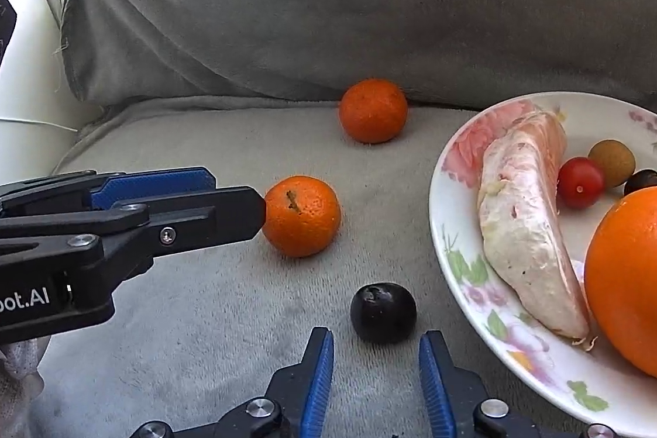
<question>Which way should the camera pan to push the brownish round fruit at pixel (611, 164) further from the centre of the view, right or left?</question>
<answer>Left.</answer>
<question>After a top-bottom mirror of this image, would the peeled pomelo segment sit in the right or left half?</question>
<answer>Right.</answer>
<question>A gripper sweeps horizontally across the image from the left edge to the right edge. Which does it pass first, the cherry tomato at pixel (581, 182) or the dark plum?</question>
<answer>The dark plum.</answer>
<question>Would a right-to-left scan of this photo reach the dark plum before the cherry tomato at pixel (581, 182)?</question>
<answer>No.</answer>
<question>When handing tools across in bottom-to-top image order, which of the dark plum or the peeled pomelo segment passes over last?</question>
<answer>The peeled pomelo segment.</answer>
